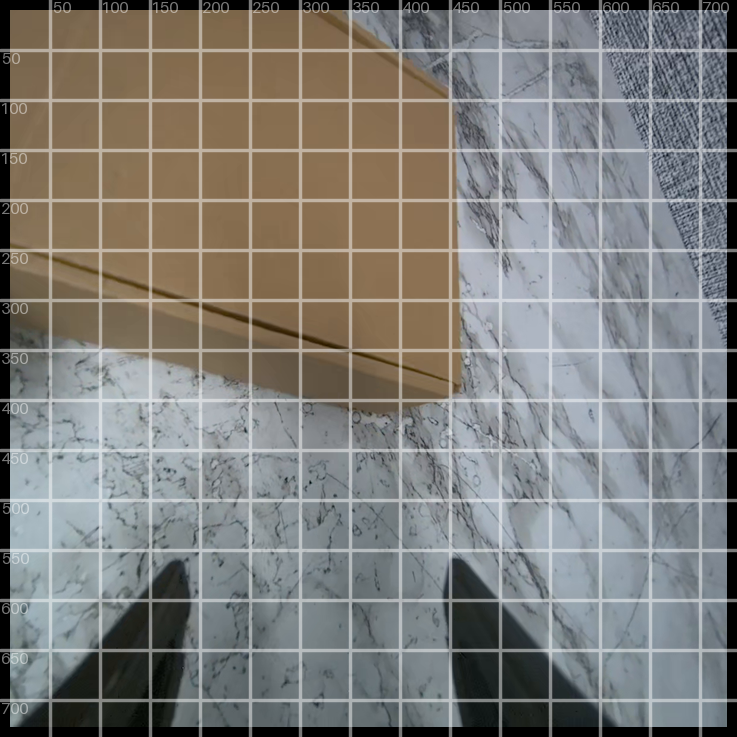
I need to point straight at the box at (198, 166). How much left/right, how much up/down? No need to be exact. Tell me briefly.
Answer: Approximately 0.04 meters to the left and 0.08 meters up.
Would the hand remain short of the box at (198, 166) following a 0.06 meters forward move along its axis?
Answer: Yep
